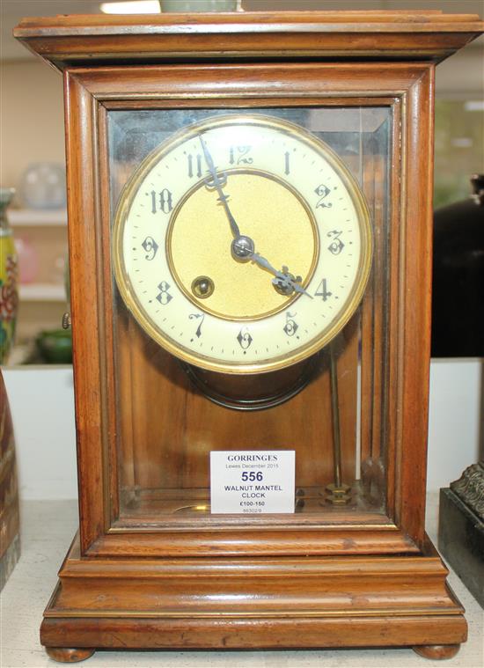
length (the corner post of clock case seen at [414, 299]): 0.242 meters
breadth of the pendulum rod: 0.004 meters
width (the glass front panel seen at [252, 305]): 0.141 meters
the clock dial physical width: 0.133 meters
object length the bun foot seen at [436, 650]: 0.023 meters
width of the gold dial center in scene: 0.078 meters
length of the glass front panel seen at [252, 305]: 0.212 meters
